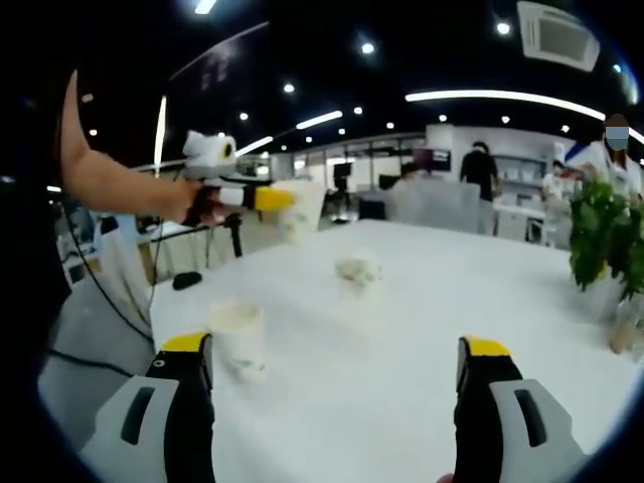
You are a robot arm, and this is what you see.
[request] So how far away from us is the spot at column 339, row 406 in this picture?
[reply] About 0.19 m from the camera.
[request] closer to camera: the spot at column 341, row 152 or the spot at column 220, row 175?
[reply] The spot at column 220, row 175, it seems.
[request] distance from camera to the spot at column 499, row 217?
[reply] That's 2.04 m.
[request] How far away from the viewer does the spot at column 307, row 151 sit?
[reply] Close to 5.44 m.
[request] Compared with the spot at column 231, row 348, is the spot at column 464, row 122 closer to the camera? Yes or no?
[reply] no
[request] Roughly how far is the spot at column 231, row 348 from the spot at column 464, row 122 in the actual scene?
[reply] Around 5.61 m, point to point.
